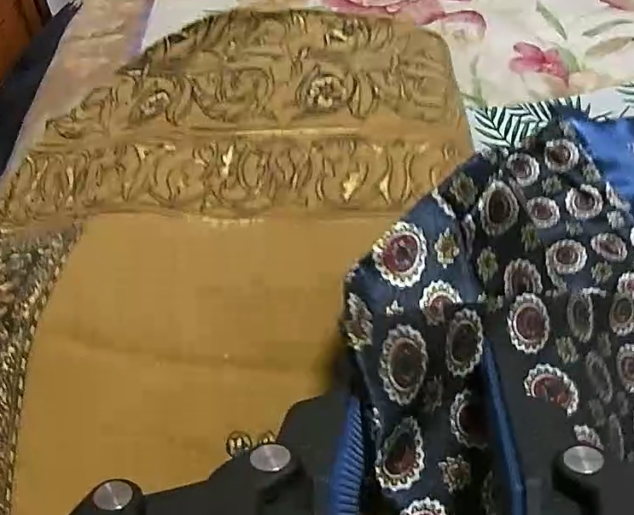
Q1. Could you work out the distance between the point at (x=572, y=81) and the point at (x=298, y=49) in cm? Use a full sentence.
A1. The distance separating the point at (x=572, y=81) and the point at (x=298, y=49) is roughly 61 centimetres.

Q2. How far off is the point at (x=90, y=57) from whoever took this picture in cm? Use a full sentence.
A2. The image puts the point at (x=90, y=57) at a depth of 70 centimetres.

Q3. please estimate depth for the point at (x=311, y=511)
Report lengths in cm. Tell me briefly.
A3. The point at (x=311, y=511) sits 7 centimetres from the camera.

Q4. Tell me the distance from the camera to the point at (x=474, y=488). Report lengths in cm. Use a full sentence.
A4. From where the picture was taken, the point at (x=474, y=488) is about 10 centimetres away.

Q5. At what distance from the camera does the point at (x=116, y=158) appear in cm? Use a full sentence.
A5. The point at (x=116, y=158) appears at a camera distance of 17 centimetres.

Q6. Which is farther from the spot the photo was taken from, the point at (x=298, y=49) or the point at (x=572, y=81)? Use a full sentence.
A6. From the camera's viewpoint, the farther of the point at (x=298, y=49) and the point at (x=572, y=81) is the point at (x=572, y=81).

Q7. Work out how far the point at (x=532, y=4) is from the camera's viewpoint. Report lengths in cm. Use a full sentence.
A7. Relative to the camera, the point at (x=532, y=4) sits at a depth of 78 centimetres.

